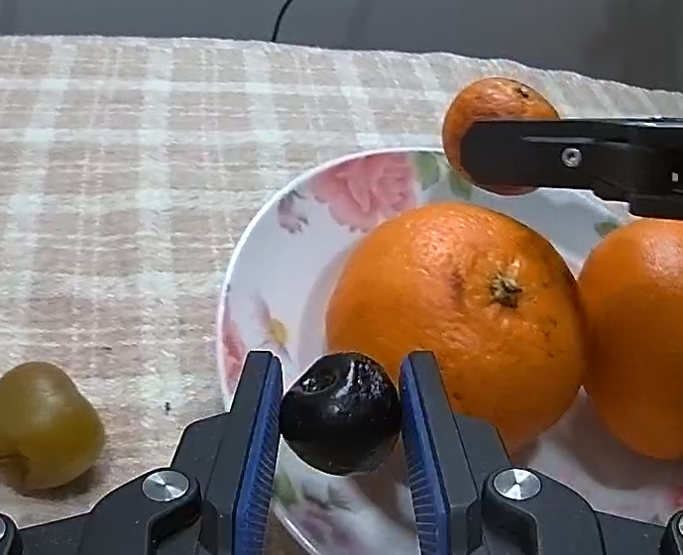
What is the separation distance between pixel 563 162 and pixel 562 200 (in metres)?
0.091

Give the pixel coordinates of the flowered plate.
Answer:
(275, 249)

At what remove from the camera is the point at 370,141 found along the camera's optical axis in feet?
0.907

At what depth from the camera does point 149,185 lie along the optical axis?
22.2 cm

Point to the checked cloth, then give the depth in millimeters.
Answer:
(56, 150), 222 millimeters

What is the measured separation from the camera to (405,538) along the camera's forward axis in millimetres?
143

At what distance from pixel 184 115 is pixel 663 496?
23.8 centimetres

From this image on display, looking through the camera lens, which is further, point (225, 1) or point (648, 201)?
point (225, 1)

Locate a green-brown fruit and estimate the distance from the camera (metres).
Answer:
(39,427), 0.131 metres

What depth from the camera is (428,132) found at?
293 millimetres

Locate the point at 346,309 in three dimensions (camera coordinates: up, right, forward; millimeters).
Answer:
(-8, 1, 155)

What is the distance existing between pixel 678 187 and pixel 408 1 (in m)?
0.429

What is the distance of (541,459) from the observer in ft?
0.598

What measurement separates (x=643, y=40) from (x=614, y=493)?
1.870ft

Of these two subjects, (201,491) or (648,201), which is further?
(648,201)

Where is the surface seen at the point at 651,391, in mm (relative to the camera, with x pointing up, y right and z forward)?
(-32, 83, 147)

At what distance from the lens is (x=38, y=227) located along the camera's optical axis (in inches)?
7.74

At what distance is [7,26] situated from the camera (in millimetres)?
393

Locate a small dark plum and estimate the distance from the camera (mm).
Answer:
(341,412), 115 mm

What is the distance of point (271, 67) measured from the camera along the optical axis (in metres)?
0.297
